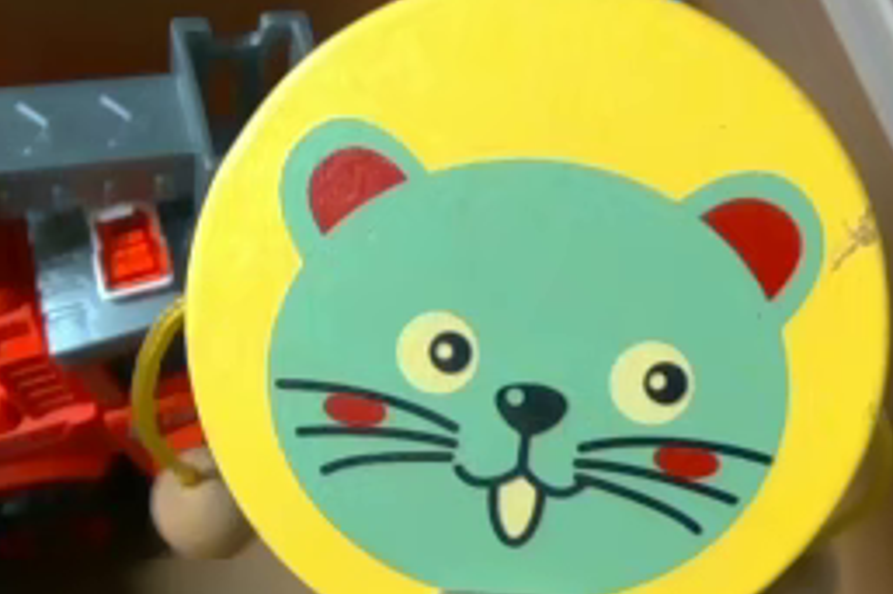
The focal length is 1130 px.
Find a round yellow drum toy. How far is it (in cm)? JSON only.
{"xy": [533, 335], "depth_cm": 8.5}
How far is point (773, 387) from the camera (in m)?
0.084
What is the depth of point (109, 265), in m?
0.163
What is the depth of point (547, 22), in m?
0.081
